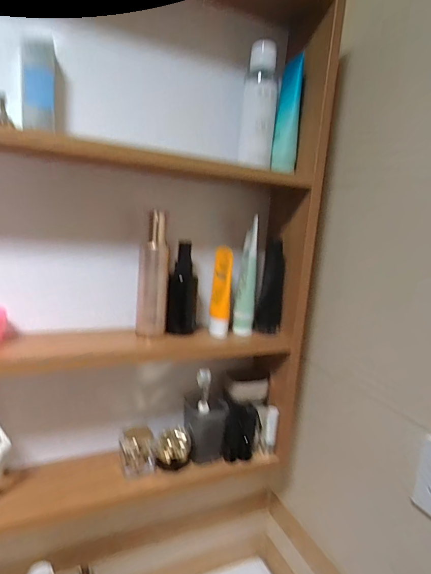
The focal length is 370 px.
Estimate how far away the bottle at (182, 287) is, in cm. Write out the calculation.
Opposite edges: (184, 240), (180, 335)
Actual size ≈ 13.5 cm
Apparent size = √((184 - 180)² + (335 - 240)²) = 95 px
Distance from the camera = focal length × actual size / apparent size = 370 × 13.5 / 95 = 52.6 cm
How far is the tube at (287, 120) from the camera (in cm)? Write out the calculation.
Opposite edges: (293, 57), (283, 172)
Actual size ≈ 16.7 cm
Apparent size = √((293 - 283)² + (172 - 57)²) = 115 px
Distance from the camera = focal length × actual size / apparent size = 370 × 16.7 / 115 = 53.7 cm
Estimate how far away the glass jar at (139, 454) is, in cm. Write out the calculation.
Opposite edges: (137, 426), (137, 476)
Actual size ≈ 7.4 cm
Apparent size = 476 - 426 = 50 px
Distance from the camera = focal length × actual size / apparent size = 370 × 7.4 / 50 = 54.8 cm
